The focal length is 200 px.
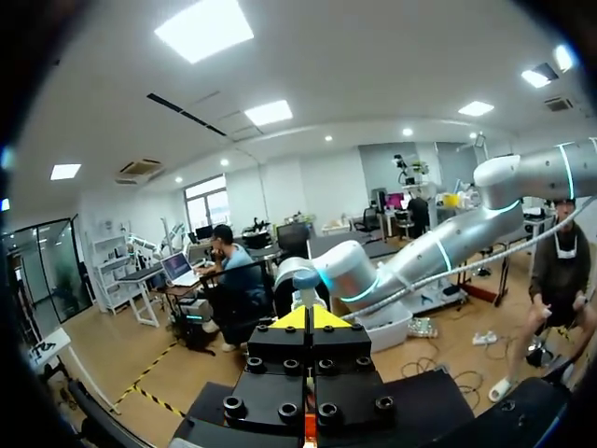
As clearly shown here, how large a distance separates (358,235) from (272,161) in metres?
3.479

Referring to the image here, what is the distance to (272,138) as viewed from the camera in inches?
131.54

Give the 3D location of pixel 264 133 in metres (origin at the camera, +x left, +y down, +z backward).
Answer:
(0.786, -1.784, -3.172)

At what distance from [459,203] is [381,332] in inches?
128.71

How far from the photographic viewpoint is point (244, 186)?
500.0 centimetres

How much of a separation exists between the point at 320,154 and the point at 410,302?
13.503 feet

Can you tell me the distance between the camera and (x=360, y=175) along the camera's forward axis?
4788 mm

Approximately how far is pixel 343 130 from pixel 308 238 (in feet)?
7.297

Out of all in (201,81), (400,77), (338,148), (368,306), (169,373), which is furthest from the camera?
(338,148)

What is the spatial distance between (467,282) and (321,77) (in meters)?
3.053

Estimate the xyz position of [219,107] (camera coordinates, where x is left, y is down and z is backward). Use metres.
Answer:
(1.104, -1.566, -1.921)

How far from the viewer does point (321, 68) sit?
156.1 cm

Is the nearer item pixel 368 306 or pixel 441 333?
pixel 368 306

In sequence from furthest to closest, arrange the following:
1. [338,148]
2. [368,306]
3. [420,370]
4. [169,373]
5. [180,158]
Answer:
[338,148]
[180,158]
[169,373]
[420,370]
[368,306]

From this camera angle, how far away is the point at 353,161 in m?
4.751

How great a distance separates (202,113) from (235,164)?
102.91 inches

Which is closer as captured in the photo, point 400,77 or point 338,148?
point 400,77

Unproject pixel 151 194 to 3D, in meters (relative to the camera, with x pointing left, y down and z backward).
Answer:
(4.272, -1.062, -4.075)

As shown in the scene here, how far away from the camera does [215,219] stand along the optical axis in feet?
17.173

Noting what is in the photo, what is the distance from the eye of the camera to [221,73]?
50.50 inches

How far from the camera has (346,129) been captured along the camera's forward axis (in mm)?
3443

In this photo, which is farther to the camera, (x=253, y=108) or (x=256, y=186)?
(x=256, y=186)

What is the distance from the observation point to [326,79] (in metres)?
1.797
